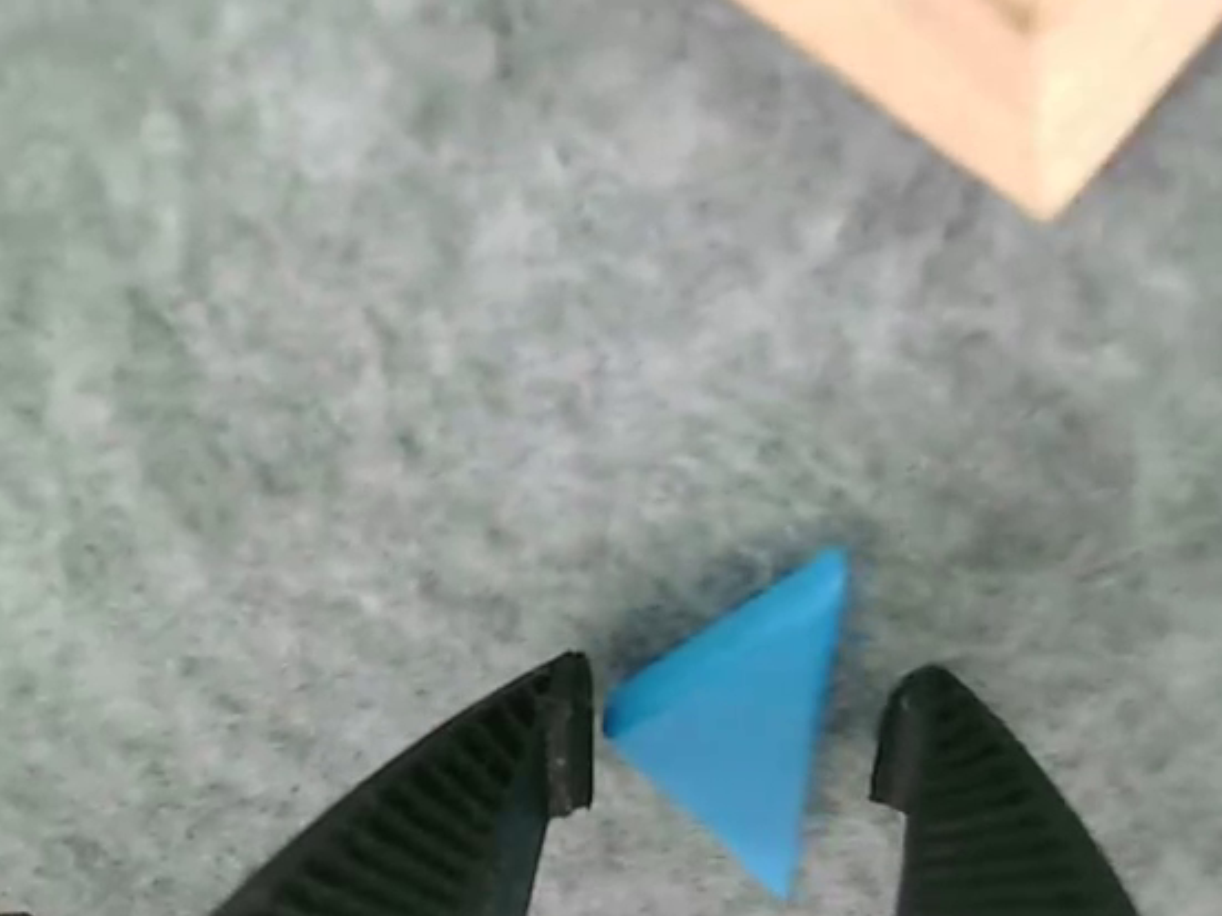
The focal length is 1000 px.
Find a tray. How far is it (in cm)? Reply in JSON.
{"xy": [994, 63], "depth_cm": 8.3}
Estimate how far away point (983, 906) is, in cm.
8.7
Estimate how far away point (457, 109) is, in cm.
9.5
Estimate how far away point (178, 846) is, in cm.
15.1
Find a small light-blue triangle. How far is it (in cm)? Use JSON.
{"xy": [732, 739], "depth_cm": 12.2}
